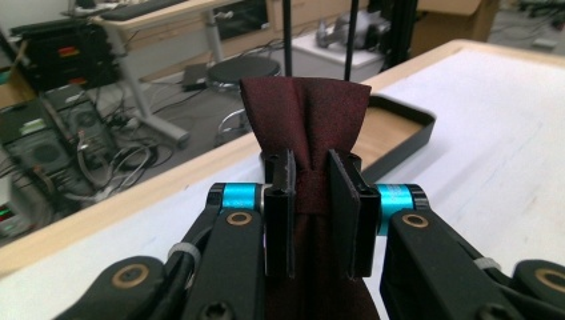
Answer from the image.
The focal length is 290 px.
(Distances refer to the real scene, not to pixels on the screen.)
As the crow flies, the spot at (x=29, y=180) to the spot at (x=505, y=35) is 340.0 cm.
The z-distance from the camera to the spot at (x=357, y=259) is 8.1 cm.
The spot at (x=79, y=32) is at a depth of 203.2 cm.
